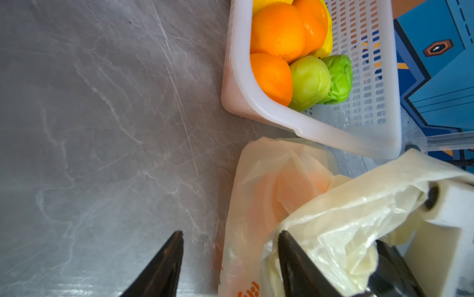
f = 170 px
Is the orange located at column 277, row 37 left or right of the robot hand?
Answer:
Right
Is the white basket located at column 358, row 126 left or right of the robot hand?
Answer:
Right
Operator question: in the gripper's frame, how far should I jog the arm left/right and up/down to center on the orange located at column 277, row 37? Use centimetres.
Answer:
Right 5.1 centimetres and up 10.5 centimetres
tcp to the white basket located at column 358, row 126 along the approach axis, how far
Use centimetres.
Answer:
17.7 centimetres
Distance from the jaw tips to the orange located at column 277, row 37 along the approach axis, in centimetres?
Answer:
15.5 centimetres
